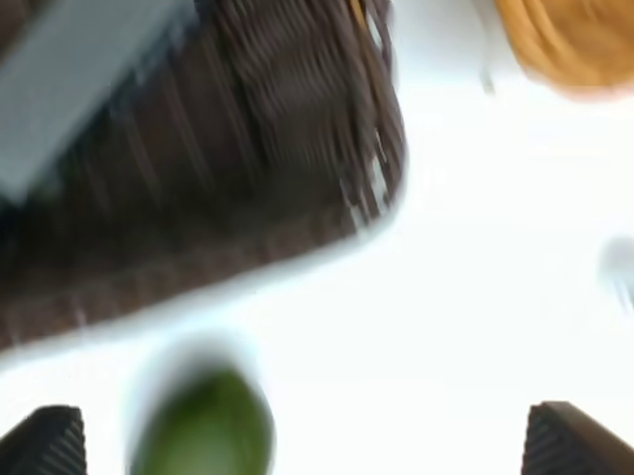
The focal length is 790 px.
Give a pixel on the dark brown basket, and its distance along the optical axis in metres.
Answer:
[290,113], 0.300 metres

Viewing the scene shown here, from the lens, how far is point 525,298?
0.366 m

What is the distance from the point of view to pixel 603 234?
0.369 meters

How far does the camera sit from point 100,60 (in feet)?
0.854

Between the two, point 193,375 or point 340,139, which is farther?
point 193,375

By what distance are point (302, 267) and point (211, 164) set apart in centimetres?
6.1

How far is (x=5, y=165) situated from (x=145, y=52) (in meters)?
0.060

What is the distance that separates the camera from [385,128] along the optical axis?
248 mm

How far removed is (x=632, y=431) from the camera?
0.380m

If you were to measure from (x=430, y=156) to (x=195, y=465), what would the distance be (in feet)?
0.540

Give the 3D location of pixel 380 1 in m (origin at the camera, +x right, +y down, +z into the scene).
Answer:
(0.020, -0.074, 0.249)

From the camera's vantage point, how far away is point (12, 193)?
257mm

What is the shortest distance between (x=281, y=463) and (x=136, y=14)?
204 millimetres

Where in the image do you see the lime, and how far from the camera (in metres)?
[201, 452], 0.307 metres

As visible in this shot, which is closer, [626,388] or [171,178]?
[171,178]

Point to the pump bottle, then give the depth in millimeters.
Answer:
(57, 68), 258 millimeters

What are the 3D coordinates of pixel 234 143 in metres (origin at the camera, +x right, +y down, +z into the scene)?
(-0.034, -0.039, 0.329)

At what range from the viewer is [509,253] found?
363mm

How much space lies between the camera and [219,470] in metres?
0.307
